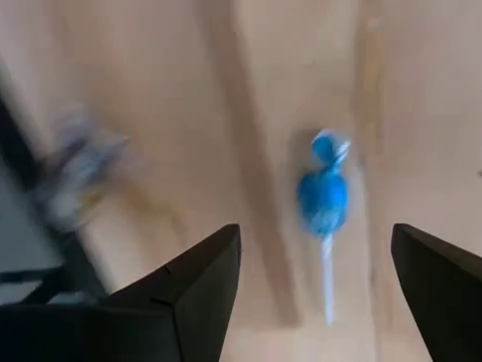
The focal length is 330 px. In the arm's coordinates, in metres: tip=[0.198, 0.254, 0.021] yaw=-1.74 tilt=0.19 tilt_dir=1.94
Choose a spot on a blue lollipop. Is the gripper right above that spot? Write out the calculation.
Blue lollipop: at (321, 201)
Going straight down, the gripper lands at: (326, 210)
Offset right in the image ≈ -0.003 m
Offset up in the image ≈ 0.004 m
Image right, in the arm's axes = (cos(yaw), sin(yaw)) = (cos(-1.74), sin(-1.74)) = (-0.168, -0.986)
Image up, in the arm's axes = (-sin(yaw), cos(yaw)) = (0.986, -0.168)
Move = offset right * image right + offset up * image up = -0.003 * (-0.168, -0.986) + 0.004 * (0.986, -0.168) = (0.004, 0.002) m
New position = tip + move = (0.198, 0.254) + (0.004, 0.002) = (0.202, 0.256) m
Length of the move = sqrt(0.004^2 + 0.002^2) = 0.004 m
Lined up (within 0.02 m)? 0.004 < 0.02, so yes
